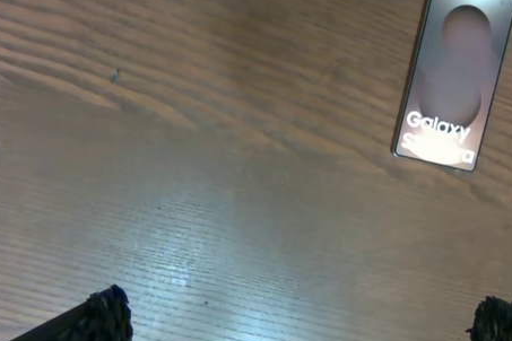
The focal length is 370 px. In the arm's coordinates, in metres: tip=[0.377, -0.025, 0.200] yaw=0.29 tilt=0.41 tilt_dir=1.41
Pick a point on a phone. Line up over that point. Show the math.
Phone: pixel (469, 12)
Spot straight below the gripper: (252, 206)
Error right in the picture ≈ 0.176 m
Error up in the picture ≈ 0.162 m
Picture right, in the arm's axes = (cos(yaw), sin(yaw)) = (cos(0.29), sin(0.29)) = (0.958, 0.286)
Picture up, in the arm's axes = (-sin(yaw), cos(yaw)) = (-0.286, 0.958)
Move = error right * picture right + error up * picture up = 0.176 * (0.958, 0.286) + 0.162 * (-0.286, 0.958) = (0.122, 0.206) m
Goal = tip + move = (0.377, -0.025) + (0.122, 0.206) = (0.499, 0.181) m
Distance to move = sqrt(0.122^2 + 0.206^2) = 0.239 m
Lined up before the move (within 0.02 m)? 0.239 >= 0.02, so no
